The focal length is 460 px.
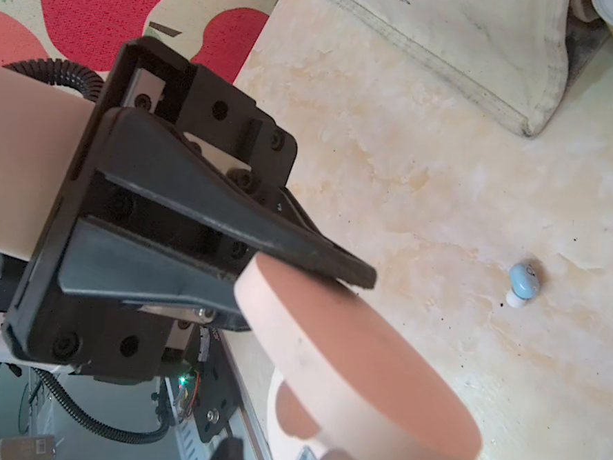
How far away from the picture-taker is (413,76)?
415 mm

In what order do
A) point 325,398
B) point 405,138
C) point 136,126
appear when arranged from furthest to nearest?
point 405,138, point 136,126, point 325,398

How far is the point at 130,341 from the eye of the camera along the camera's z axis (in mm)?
157

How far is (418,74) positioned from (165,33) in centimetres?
40.6

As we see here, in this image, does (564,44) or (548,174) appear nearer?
(564,44)

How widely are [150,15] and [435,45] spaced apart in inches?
16.71

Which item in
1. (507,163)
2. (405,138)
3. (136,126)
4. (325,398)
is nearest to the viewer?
(325,398)

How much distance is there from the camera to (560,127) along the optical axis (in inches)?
12.21

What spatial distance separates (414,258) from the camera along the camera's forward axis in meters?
0.374

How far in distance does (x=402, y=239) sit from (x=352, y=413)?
1.055 ft

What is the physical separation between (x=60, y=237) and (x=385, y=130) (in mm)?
340

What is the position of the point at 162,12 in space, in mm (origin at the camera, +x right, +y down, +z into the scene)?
(-201, -284, 629)

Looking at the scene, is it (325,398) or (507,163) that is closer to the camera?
(325,398)

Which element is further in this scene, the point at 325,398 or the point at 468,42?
the point at 468,42

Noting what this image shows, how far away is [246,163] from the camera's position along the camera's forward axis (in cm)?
15.9

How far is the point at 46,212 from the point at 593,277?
0.950ft

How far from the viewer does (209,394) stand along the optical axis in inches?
20.41

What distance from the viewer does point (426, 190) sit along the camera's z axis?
379 millimetres

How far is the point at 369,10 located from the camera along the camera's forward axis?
0.456 m

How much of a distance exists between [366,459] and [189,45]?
688 millimetres

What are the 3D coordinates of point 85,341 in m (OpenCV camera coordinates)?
(-0.066, 0.031, 0.141)

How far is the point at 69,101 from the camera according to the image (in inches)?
5.76

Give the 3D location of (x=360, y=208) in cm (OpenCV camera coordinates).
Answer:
(5.0, -2.0, 42.9)
